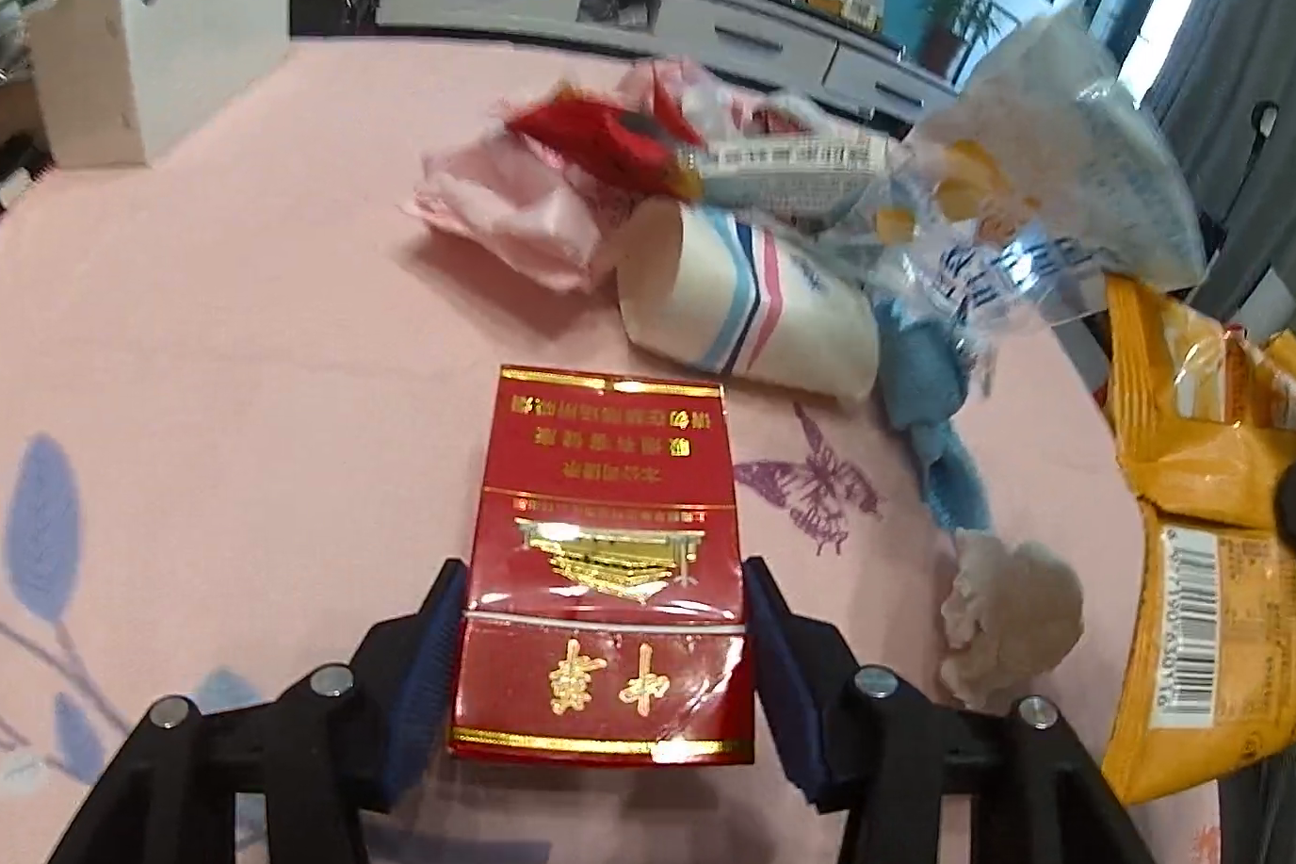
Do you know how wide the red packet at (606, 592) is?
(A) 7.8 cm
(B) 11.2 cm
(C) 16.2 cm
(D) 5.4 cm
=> (D) 5.4 cm
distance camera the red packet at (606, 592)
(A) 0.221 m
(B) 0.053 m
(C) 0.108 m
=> (C) 0.108 m
